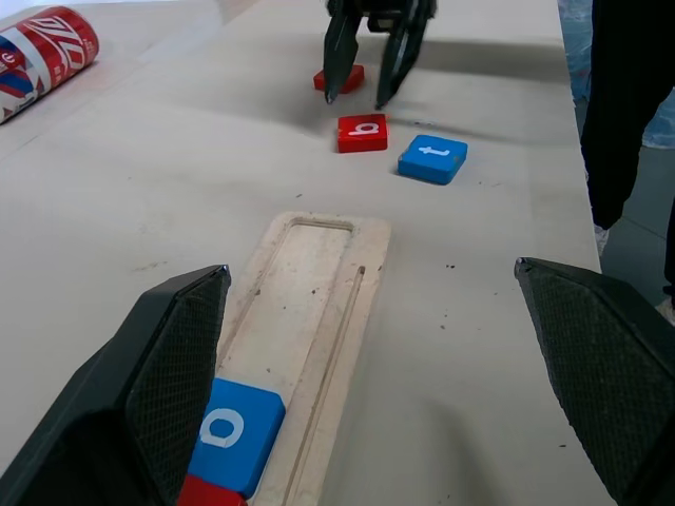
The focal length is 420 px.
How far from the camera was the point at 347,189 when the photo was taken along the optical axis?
9.25 inches

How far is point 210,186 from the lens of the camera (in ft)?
0.817

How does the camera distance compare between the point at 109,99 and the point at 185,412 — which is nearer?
the point at 185,412

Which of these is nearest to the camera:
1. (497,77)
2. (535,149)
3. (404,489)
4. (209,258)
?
(404,489)

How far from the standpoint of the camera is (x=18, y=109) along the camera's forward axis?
1.130 feet

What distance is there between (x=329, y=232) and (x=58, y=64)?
1.101 ft

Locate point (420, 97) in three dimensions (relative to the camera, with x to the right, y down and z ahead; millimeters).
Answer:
(59, -113, 301)

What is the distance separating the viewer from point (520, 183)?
0.732ft

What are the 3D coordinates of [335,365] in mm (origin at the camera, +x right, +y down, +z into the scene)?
(-1, 41, 154)

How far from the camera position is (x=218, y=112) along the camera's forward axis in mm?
316

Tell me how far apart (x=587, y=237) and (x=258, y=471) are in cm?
17.0

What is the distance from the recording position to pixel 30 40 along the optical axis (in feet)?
1.153

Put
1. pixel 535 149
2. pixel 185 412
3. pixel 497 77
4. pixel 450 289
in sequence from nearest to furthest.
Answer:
pixel 185 412 → pixel 450 289 → pixel 535 149 → pixel 497 77

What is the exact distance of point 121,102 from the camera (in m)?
0.349

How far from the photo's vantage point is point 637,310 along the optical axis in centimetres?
6.8

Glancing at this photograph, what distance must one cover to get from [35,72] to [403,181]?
1.095ft

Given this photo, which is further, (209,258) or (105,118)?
(105,118)

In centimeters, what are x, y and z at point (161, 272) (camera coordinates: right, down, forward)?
(-8.5, 0.9, 20.1)

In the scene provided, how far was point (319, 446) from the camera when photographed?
13.3cm

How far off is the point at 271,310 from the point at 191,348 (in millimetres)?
100

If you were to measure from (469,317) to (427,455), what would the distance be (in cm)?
5.7

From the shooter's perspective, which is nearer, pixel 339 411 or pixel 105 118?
pixel 339 411

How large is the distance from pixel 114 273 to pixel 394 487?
0.530 ft
